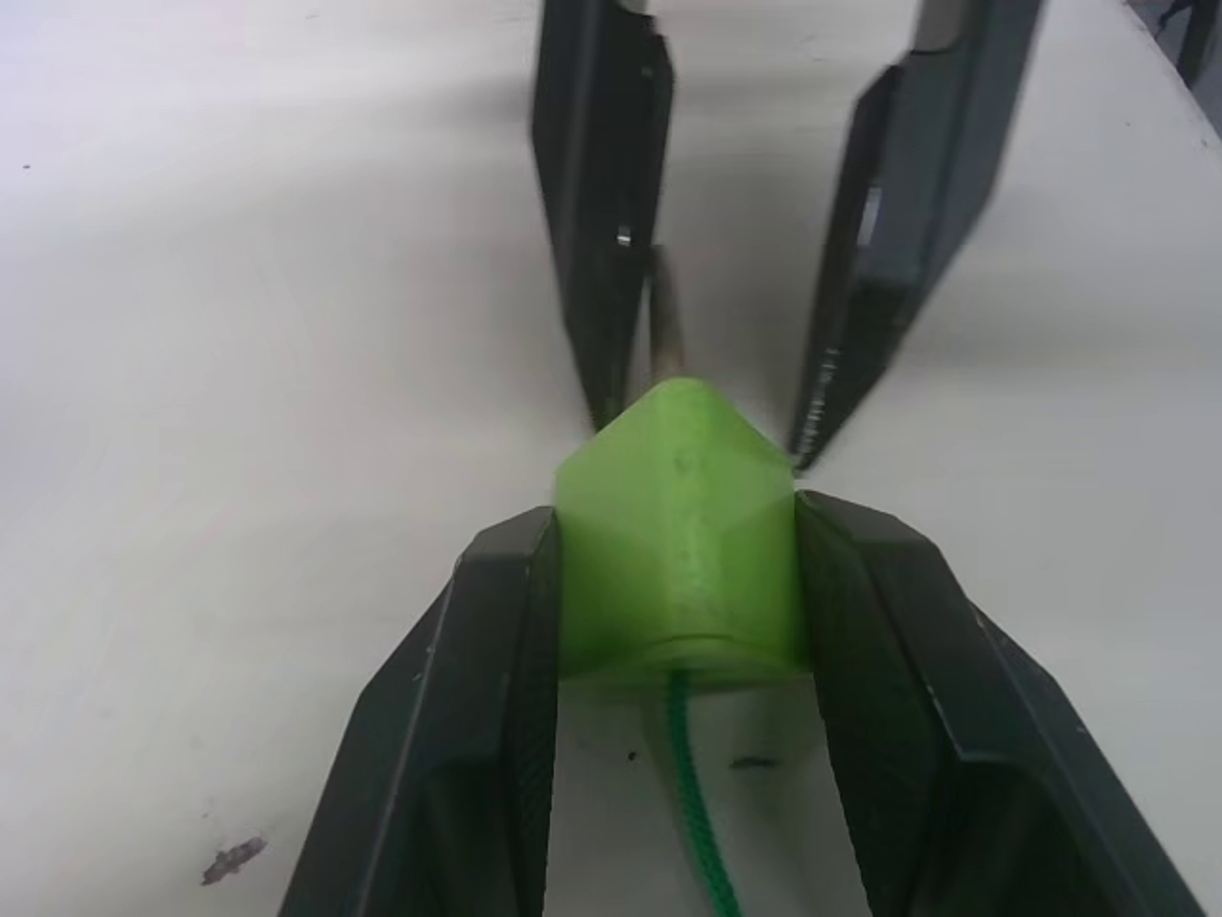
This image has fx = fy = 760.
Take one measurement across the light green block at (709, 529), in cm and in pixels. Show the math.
Actual size ≈ 2.8 cm
Endpoints: (563, 536), (794, 526)
Size in the image = √((794 − 563)² + (536 − 526)²) = 231 px
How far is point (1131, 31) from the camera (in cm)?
14.1
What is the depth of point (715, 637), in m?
0.07
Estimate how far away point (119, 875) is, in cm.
8.2
